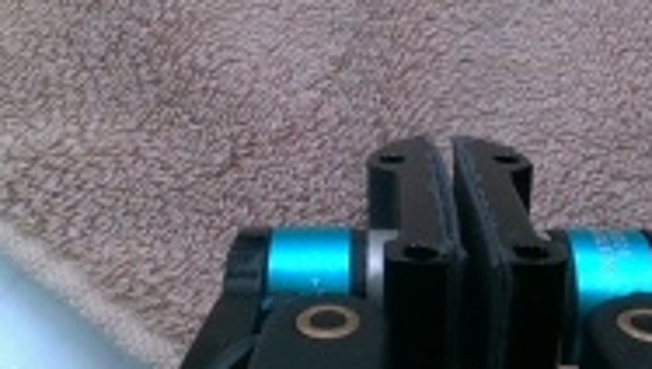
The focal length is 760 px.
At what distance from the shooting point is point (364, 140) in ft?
0.441

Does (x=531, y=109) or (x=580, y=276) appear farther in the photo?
(x=531, y=109)

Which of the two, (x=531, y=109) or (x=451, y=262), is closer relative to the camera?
(x=451, y=262)

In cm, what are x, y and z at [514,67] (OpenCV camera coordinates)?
(3.6, -2.2, 14.2)

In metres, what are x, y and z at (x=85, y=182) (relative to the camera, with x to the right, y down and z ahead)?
(-0.042, 0.000, 0.135)

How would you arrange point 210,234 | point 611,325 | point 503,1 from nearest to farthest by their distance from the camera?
1. point 611,325
2. point 210,234
3. point 503,1

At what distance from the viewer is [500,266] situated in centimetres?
7.7

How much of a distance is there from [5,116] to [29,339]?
4.5cm

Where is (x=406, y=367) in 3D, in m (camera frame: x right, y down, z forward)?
(0.009, 0.019, 0.080)

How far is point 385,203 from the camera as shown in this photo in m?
0.096

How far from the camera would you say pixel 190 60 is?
0.147 metres

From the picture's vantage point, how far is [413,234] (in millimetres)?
82

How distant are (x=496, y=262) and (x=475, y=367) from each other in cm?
1.4

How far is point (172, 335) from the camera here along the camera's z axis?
119mm

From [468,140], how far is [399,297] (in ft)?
0.107

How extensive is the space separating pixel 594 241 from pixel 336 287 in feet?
0.093

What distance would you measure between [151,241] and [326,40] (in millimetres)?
53

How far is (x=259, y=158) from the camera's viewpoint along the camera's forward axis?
135 mm

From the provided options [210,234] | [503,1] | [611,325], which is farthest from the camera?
[503,1]

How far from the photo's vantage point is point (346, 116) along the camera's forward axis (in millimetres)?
140

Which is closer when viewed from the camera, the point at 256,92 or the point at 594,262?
the point at 594,262

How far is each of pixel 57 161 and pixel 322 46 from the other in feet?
0.177

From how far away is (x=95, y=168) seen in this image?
137 mm
